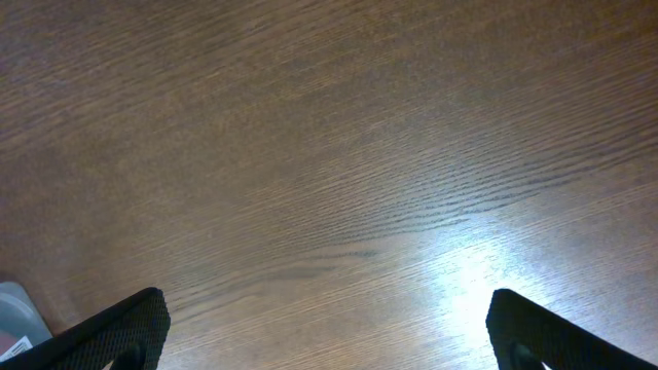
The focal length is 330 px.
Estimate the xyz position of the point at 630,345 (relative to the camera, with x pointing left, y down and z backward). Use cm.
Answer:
(-26.9, 14.3, -29.3)

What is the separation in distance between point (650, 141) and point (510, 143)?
106 millimetres

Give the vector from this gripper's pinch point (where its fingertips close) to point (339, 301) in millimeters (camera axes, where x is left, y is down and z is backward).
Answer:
(-12, 63, -183)

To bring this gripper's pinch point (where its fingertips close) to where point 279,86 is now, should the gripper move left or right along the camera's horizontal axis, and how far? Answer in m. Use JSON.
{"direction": "left", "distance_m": 0.033}

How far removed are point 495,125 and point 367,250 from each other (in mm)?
134

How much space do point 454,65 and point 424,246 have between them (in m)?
0.138

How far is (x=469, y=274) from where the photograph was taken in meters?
0.273

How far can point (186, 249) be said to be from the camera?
0.264 metres

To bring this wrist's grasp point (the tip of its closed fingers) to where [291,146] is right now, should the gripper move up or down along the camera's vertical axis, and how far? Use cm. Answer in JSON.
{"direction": "up", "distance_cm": 6.2}

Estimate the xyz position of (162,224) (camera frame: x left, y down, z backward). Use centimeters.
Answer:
(12.7, 3.2, -25.9)

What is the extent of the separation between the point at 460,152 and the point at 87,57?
0.896ft

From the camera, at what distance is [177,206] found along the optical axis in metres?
0.255

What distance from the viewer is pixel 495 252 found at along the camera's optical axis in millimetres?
269

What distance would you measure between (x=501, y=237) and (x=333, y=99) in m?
0.172

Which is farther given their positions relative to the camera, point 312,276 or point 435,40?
point 312,276

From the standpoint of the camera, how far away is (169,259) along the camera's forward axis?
266 millimetres

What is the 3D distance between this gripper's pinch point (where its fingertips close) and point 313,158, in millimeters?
163

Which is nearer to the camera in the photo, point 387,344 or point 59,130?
point 59,130

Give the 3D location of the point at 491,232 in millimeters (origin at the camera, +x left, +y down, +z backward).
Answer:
(-132, 39, -265)

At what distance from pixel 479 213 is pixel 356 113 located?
12.5cm

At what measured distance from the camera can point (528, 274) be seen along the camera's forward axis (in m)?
0.274

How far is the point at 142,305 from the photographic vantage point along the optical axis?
3.25 inches

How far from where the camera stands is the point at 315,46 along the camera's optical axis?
22.9cm

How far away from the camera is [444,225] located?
26.2 centimetres

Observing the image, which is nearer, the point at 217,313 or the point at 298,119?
the point at 298,119
